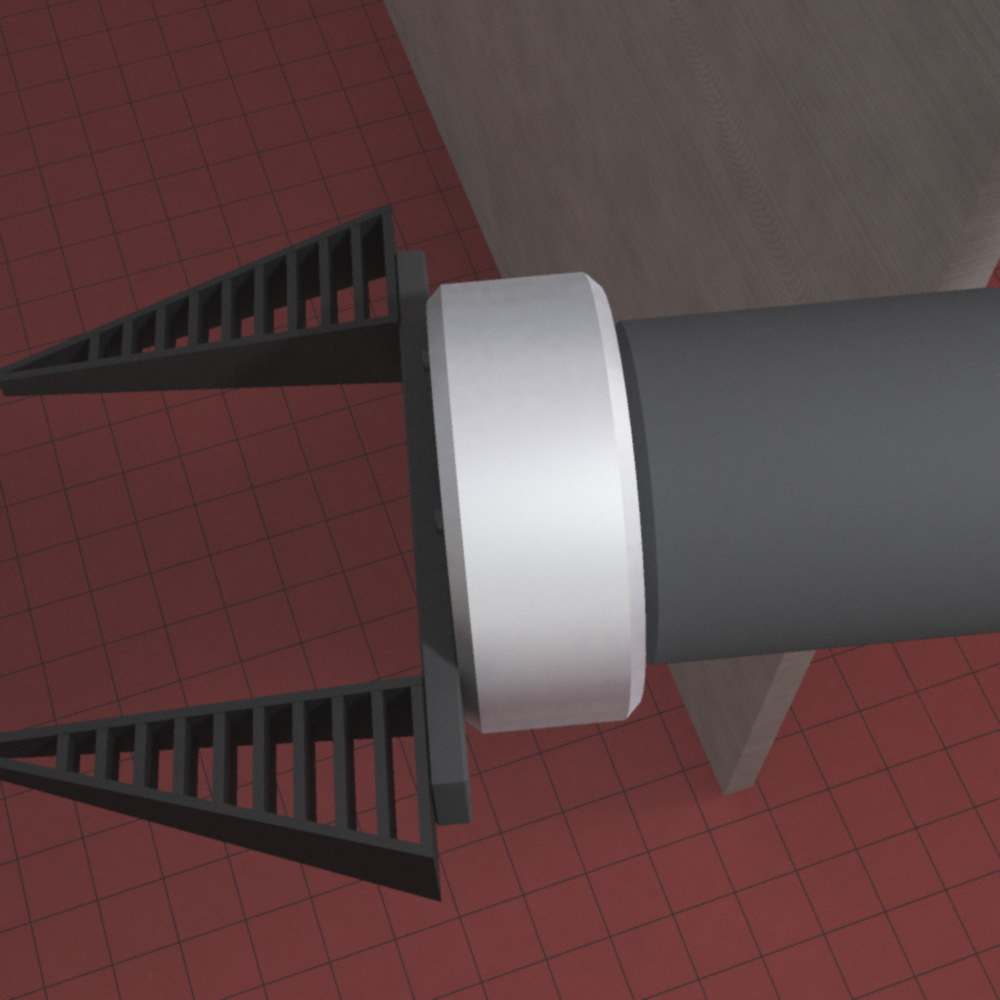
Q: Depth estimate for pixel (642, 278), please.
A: Around 34.3in
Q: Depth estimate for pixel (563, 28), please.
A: Around 34.5in
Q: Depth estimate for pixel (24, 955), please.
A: Around 38.5in
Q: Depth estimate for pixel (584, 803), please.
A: Around 40.4in
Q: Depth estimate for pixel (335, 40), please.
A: Around 52.5in
